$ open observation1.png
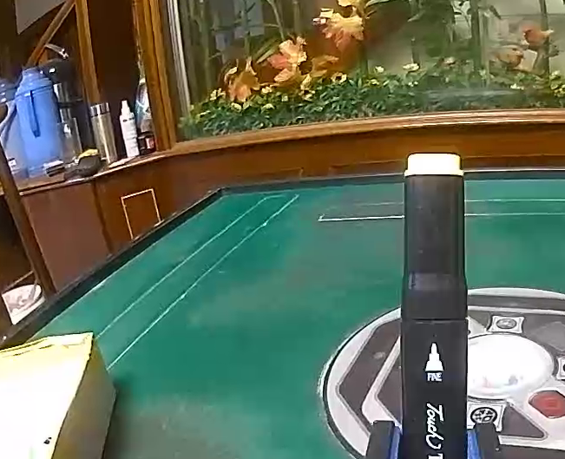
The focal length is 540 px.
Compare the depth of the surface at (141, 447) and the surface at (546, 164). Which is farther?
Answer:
The surface at (546, 164), it's more distant.
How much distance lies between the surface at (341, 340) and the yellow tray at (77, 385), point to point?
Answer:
It comes to 16.6 cm.
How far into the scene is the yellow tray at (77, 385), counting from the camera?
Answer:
25.7 cm.
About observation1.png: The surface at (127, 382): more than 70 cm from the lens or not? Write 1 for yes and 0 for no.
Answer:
0
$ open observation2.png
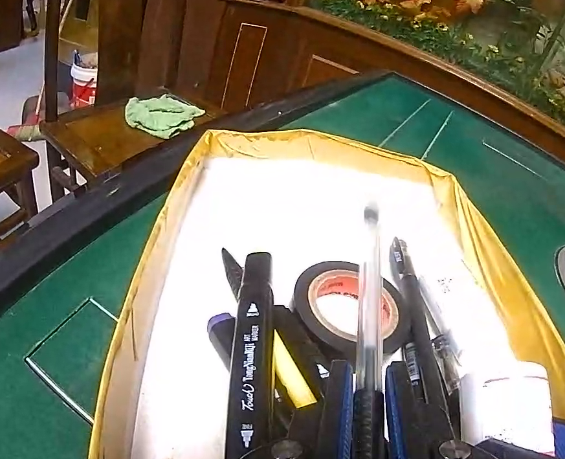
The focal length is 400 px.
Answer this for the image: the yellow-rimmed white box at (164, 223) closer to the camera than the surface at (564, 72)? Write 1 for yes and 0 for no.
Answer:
1
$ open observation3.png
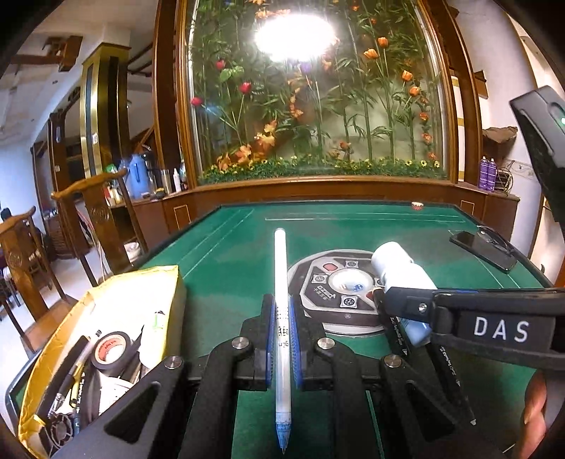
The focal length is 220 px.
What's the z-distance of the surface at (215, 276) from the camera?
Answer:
Looks like 33.2 cm.
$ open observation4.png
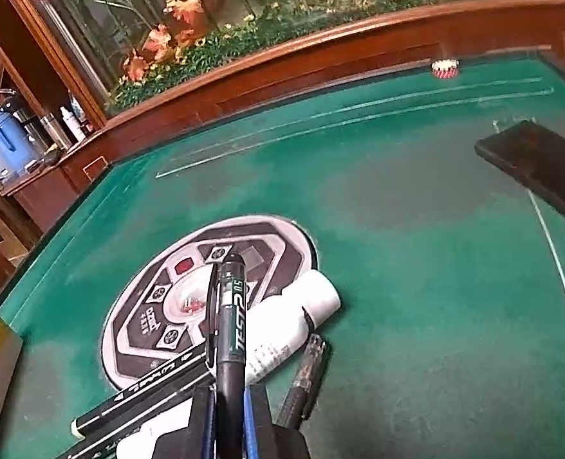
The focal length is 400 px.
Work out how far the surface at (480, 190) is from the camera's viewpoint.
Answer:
Approximately 28.0 cm.
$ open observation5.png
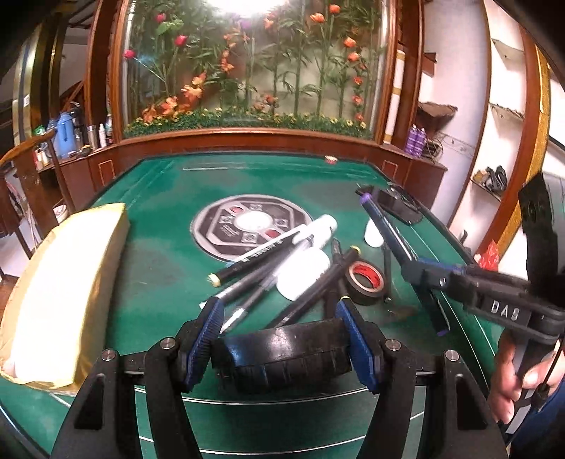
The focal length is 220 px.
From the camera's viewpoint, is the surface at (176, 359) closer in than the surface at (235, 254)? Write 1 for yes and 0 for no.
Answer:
1
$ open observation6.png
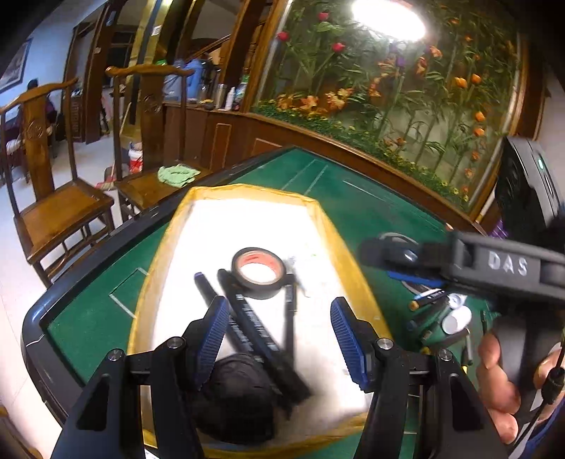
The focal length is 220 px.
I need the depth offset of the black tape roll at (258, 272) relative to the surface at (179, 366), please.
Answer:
16.4 cm more distance.
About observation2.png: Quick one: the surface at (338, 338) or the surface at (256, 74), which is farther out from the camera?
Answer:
The surface at (256, 74) is the more distant one.
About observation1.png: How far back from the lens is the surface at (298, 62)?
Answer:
I'd estimate 137.1 cm.
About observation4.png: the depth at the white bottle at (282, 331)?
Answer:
I'd say 21.0 cm.
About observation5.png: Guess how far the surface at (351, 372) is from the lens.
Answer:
The depth is 16.7 cm.
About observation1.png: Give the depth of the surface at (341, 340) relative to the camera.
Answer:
About 33.2 cm from the camera.
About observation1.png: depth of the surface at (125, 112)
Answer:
It's roughly 158.7 cm from the lens.
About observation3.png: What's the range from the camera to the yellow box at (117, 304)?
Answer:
Around 24.2 cm.
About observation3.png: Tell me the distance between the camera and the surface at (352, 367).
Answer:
Depth: 6.3 cm.
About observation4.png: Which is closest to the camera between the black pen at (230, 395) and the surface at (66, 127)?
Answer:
The black pen at (230, 395) is the nearer one.
